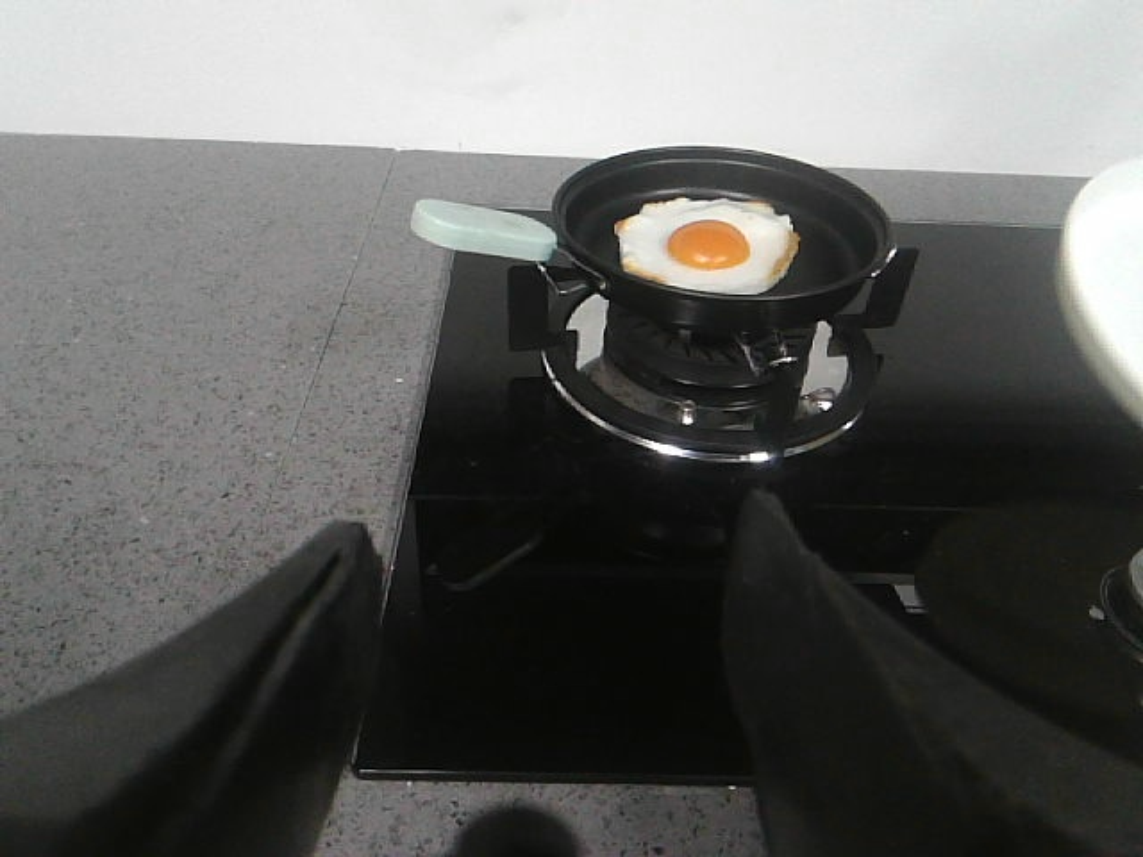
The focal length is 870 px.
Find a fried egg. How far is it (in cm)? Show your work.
Pixel: (708, 245)
Edges: (617, 236), (795, 252)
Span in the image = sqrt((795 - 617)^2 + (252 - 236)^2) = 179 px
True span: about 8.8 cm
Depth = focal length * true span / span in the image = 870 * 8.8 / 179 = 42.8 cm
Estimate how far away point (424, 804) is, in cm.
28.7
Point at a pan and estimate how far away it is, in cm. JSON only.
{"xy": [840, 222], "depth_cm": 45.3}
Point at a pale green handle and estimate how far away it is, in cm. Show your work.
Pixel: (461, 227)
Edges: (411, 219), (555, 243)
Span in the image = sqrt((555 - 411)^2 + (243 - 219)^2) = 146 px
True span: about 6.3 cm
Depth = focal length * true span / span in the image = 870 * 6.3 / 146 = 37.5 cm
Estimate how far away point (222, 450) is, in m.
0.418
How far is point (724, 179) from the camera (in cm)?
49.3
